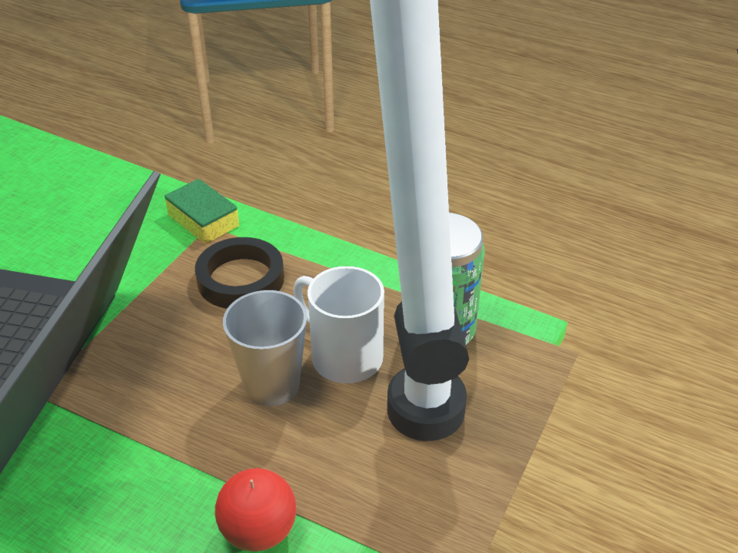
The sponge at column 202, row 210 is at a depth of 1.135m.
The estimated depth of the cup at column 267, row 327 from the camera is 0.949m.
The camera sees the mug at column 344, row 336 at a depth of 0.915m.
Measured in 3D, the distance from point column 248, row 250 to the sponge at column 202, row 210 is 0.086m.
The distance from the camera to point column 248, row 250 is 1.106m.
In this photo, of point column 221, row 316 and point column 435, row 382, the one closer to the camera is point column 435, row 382.
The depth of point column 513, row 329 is 1.024m.
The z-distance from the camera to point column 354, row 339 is 0.919m.
